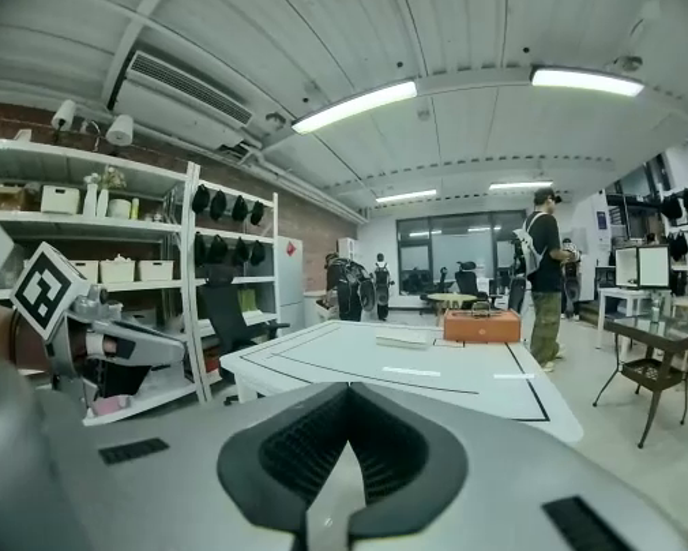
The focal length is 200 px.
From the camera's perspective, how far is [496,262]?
14.009 feet

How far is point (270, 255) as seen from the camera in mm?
2323

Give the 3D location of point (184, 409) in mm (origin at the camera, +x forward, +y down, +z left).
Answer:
(1269, 1089, 1330)

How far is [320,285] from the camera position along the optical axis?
4.260m

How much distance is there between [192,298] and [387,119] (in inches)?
112.02

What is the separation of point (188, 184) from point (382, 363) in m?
1.909

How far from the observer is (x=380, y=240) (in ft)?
17.594

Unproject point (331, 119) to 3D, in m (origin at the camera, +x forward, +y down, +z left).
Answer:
(1.725, -1.506, 0.130)

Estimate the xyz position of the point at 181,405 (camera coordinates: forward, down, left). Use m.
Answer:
(1.313, 1.089, 1.395)

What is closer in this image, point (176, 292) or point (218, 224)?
point (176, 292)

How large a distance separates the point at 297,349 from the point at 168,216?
2130 millimetres

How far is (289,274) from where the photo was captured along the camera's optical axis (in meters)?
2.569

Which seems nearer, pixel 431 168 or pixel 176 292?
pixel 176 292

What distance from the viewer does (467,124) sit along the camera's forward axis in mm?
2084

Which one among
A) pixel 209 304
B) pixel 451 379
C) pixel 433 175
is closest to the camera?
pixel 451 379

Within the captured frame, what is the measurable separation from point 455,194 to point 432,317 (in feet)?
9.968

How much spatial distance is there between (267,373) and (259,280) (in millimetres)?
1786

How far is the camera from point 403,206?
516.8 centimetres

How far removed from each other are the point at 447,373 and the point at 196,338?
1796 mm

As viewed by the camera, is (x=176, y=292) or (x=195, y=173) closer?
(x=195, y=173)

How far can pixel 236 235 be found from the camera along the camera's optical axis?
185.5 centimetres

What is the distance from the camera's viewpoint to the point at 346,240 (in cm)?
481.9

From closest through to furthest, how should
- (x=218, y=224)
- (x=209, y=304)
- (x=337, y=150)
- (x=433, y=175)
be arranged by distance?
(x=209, y=304), (x=218, y=224), (x=337, y=150), (x=433, y=175)
